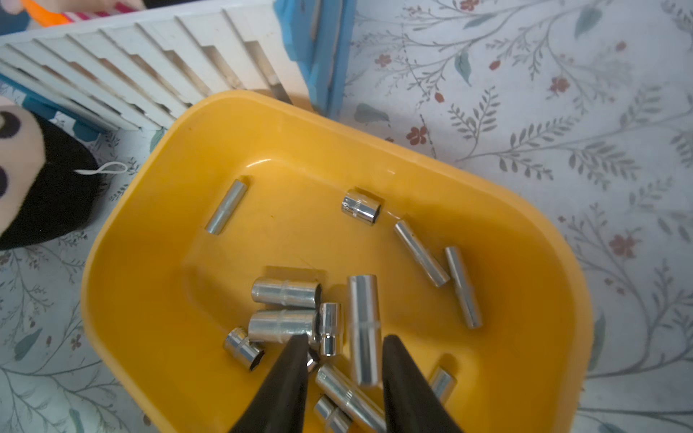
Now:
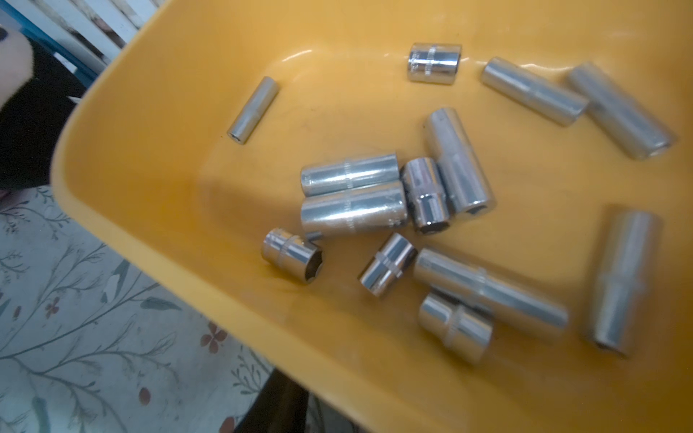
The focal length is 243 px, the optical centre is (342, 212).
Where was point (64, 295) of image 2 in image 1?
[84, 333]
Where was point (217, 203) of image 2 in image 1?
[196, 285]
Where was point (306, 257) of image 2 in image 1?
[252, 356]
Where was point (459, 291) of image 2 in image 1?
[336, 400]
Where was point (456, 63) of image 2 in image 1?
[373, 216]
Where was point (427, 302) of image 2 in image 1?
[319, 402]
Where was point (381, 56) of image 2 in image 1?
[327, 181]
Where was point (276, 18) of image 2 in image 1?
[245, 138]
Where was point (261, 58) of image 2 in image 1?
[233, 162]
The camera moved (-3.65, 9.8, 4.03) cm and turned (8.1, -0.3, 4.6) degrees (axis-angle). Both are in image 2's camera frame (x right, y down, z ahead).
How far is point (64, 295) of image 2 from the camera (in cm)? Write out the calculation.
In image 1: (84, 333)
Lens distortion: small, but non-square pixels can throw off triangulation
Depth by eye ≈ 16.0 cm
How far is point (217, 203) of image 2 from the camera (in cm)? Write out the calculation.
In image 1: (196, 285)
Lens distortion: small
With the camera's turn undone = (196, 285) rotated by (-8.1, 0.3, -4.6) degrees = (197, 336)
Shift in y = 336 − 203 = 133 px
Pixels from centre = 336 − 212 = 124 px
Depth = (focal length × move down − pixels from centre × move ahead) / shift = (243 × 9.8 − 124 × 4.03) / 133 = (2381.4 − 499.72) / 133 = 1881.68 / 133 = 14.1 cm
